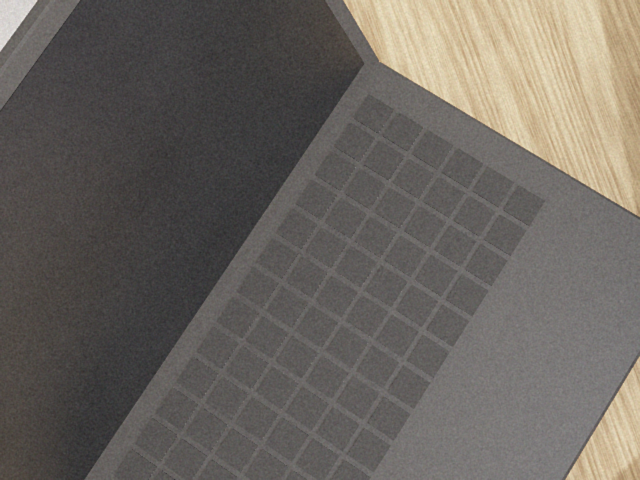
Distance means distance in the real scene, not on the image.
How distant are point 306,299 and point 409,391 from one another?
72mm

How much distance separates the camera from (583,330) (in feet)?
1.41

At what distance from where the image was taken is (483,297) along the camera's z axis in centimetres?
43.3

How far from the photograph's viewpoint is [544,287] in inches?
17.06

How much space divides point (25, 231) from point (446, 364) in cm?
22.0

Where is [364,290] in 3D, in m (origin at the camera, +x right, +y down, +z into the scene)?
(0.024, 0.027, 0.438)

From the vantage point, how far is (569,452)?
0.42 metres

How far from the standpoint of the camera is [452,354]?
0.43 meters

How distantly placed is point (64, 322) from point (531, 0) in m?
0.31

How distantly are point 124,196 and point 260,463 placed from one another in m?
0.16

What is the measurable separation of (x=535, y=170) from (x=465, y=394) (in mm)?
125

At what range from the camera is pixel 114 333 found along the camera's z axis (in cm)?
39.1

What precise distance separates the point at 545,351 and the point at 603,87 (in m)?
0.15

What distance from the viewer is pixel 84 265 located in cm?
35.7

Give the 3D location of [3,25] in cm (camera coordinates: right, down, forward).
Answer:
(-55.8, -37.8, 145.9)

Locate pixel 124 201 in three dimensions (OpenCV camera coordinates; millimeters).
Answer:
(-85, -17, 359)

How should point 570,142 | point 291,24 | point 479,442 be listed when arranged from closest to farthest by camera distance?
point 291,24 < point 479,442 < point 570,142

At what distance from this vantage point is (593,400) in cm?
42.3

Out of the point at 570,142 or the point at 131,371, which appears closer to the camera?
the point at 131,371

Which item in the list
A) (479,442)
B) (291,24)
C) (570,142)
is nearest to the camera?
(291,24)

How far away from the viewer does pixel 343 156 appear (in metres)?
0.45

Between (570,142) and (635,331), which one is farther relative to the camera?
(570,142)
